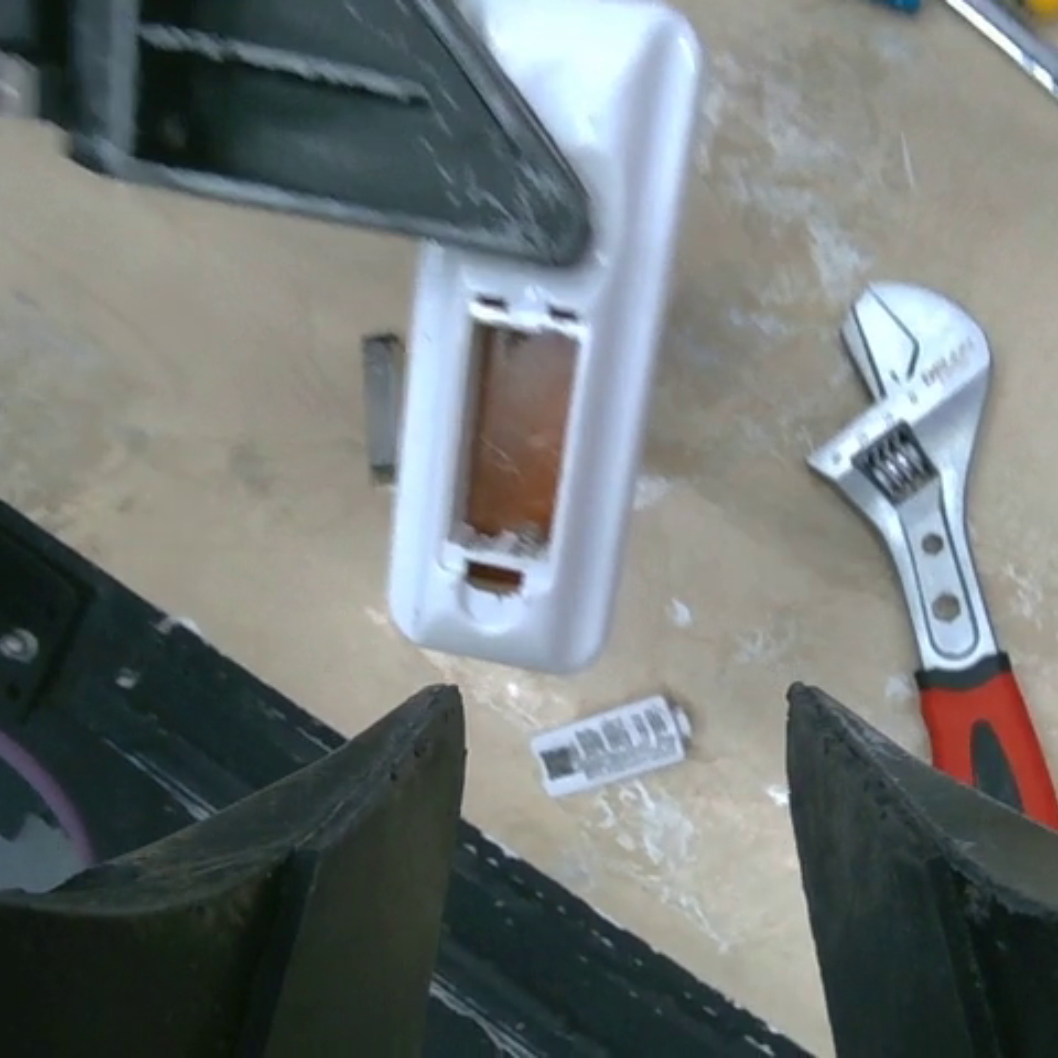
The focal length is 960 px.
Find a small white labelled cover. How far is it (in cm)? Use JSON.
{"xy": [613, 746], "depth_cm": 33.8}
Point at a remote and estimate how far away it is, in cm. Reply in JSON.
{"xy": [545, 333], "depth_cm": 18.2}
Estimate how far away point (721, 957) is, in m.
0.331
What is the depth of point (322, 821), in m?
0.087
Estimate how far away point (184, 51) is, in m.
0.159
